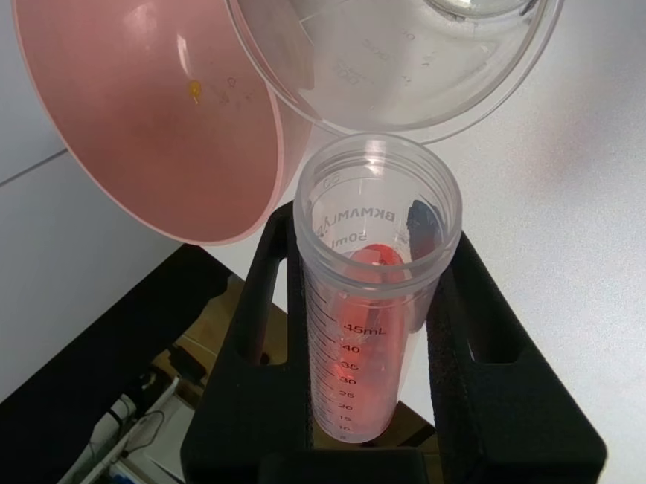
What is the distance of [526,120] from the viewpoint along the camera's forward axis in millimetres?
208

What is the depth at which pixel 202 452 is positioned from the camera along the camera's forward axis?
0.067 metres

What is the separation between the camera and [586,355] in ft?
0.874

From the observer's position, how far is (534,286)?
0.257 m

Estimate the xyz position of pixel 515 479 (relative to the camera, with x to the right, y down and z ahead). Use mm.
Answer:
(26, 32, 65)

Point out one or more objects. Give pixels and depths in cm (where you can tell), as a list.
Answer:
- tube (371, 295): 9.5 cm
- clear beaker (401, 42)
- pink bowl (147, 111): 27.4 cm

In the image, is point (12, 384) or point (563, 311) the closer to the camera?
point (563, 311)

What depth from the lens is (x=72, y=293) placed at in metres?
0.586

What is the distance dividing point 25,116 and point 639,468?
47.4cm

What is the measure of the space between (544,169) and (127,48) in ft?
0.724

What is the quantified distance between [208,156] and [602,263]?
0.215m

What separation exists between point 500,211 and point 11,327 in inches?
20.10

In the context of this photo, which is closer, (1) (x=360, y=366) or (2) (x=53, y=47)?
(1) (x=360, y=366)

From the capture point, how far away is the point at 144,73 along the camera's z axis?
10.49 inches

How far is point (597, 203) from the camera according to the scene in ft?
0.702

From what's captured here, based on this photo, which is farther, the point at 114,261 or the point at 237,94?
the point at 114,261

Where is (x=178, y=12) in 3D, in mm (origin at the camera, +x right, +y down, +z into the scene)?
(-75, -120, 246)

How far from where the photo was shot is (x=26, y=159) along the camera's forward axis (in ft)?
1.222
